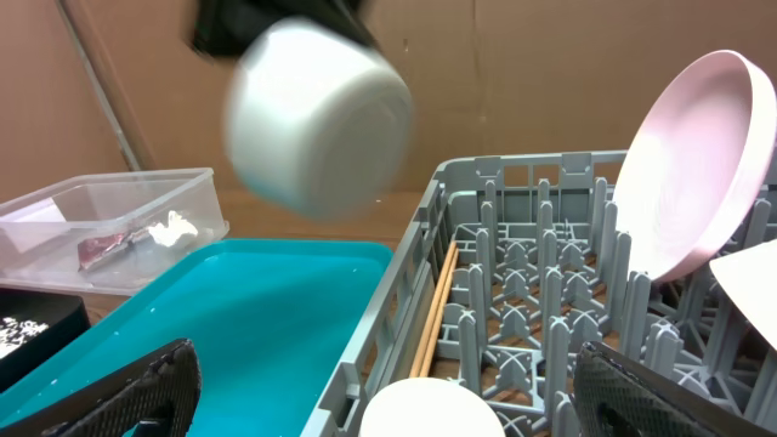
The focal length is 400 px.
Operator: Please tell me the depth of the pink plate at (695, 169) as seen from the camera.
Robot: Approximately 12.1 inches.
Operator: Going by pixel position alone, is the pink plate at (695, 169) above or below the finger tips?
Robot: The pink plate at (695, 169) appears above the finger tips in the picture.
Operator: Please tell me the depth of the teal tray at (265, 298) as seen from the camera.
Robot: Approximately 17.8 inches.
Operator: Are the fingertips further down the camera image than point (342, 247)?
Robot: Yes.
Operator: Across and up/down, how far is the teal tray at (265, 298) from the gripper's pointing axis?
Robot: The in-plane displacement from the gripper axis to the teal tray at (265, 298) amounts to 5.5 inches to the left and 7.9 inches down.
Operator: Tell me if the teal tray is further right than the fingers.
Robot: no
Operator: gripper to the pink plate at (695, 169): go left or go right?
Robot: I'm going with right.
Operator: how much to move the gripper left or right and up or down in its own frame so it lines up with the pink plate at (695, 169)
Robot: You'd move 9.5 inches to the right and 0.9 inches down.
